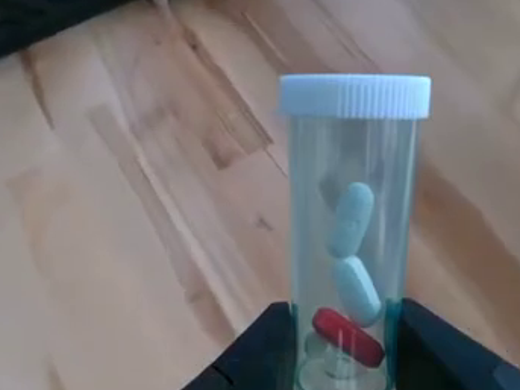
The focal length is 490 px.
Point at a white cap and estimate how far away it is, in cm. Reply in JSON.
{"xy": [320, 94], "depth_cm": 8.5}
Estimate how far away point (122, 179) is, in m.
0.34
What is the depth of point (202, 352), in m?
0.30
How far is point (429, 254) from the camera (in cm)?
31.7
